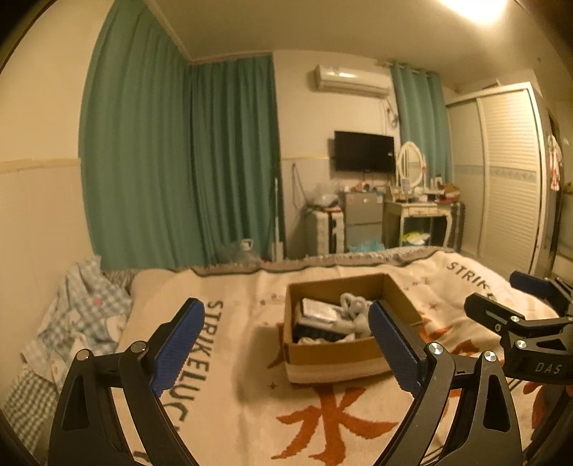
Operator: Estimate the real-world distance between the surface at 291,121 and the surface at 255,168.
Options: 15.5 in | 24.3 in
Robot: 24.3 in
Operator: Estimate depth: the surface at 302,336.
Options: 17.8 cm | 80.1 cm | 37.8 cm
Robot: 37.8 cm
